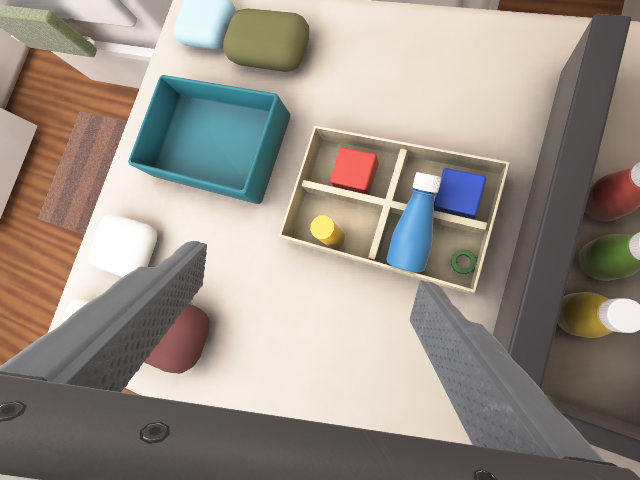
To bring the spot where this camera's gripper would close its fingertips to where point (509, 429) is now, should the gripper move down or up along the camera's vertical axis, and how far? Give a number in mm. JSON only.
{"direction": "down", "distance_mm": 31}

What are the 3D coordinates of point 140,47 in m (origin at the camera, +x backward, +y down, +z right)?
(-1.182, -0.593, -0.553)

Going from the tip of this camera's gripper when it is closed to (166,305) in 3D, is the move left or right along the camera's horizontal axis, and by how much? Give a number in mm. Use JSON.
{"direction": "left", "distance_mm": 55}

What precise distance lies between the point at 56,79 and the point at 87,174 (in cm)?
57.7

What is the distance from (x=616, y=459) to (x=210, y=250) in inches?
19.06

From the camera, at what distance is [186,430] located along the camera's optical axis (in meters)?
0.066

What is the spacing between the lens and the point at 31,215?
1.726m

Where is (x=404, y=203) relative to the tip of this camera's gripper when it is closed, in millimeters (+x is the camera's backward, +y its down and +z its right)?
(-215, -63, 98)

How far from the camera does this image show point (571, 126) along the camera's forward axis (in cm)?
33.4

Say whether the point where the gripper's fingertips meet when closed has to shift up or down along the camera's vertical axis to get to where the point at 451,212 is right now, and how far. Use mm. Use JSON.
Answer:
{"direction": "up", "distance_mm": 53}

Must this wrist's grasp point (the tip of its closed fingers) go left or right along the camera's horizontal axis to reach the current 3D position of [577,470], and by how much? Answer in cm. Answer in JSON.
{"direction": "right", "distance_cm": 5.5}

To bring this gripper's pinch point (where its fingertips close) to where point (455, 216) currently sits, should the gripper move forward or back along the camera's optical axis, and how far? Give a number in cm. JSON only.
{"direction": "forward", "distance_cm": 19.9}

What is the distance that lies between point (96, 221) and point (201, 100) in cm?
23.3

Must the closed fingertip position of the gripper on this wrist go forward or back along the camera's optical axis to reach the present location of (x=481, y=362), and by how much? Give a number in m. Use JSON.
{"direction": "back", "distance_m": 0.075}

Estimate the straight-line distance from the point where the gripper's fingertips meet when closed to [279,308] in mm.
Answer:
270

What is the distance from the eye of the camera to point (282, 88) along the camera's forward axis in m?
0.520

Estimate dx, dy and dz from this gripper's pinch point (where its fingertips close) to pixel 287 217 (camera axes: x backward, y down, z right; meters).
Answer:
(-0.241, -0.049, -0.033)

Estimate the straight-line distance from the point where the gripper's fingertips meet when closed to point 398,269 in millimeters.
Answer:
216

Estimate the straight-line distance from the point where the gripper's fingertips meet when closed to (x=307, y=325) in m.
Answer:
0.259

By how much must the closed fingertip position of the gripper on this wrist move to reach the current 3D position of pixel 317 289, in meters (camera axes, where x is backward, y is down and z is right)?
(-0.251, 0.036, 0.002)
